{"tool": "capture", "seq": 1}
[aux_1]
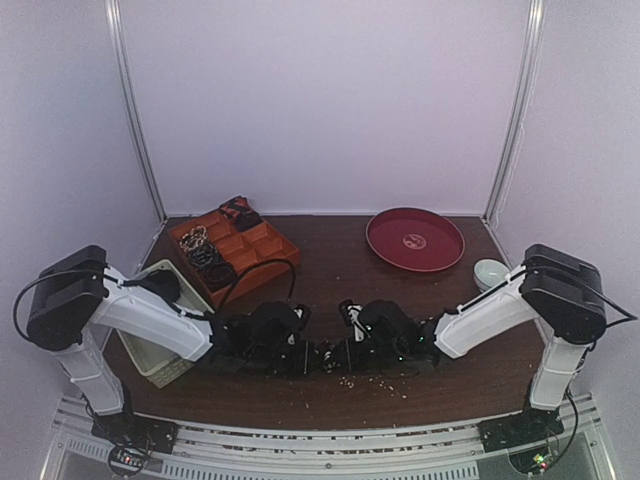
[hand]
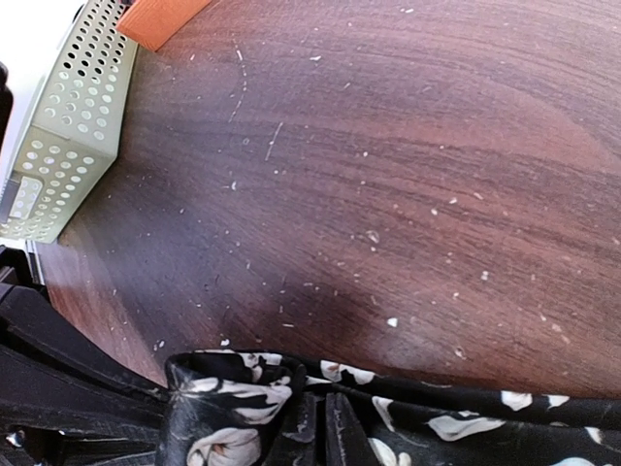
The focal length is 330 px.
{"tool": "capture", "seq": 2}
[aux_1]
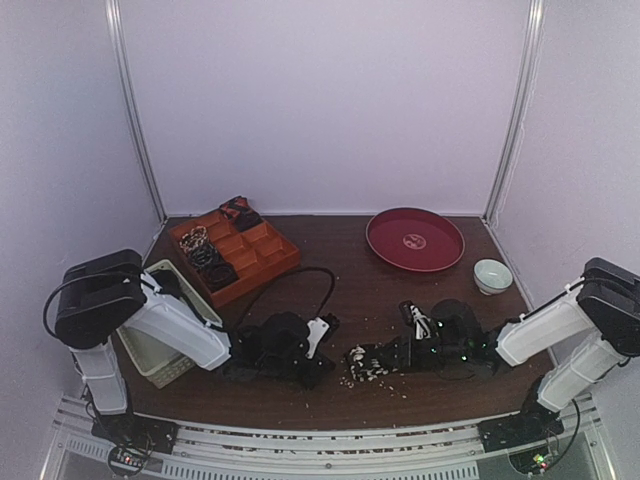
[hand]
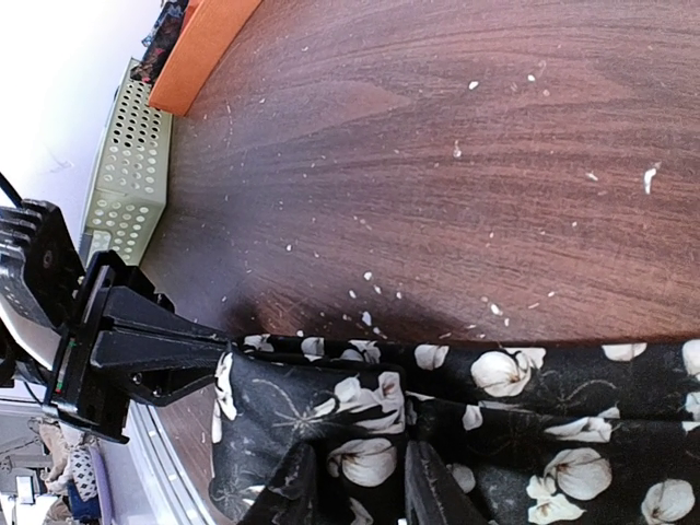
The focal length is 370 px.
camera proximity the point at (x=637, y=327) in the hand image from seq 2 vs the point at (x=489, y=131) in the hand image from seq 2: The point at (x=637, y=327) in the hand image from seq 2
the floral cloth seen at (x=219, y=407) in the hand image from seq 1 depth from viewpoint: 0.064 m
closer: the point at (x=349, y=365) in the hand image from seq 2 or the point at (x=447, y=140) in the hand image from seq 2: The point at (x=349, y=365) in the hand image from seq 2
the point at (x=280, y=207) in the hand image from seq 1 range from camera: 0.128 m
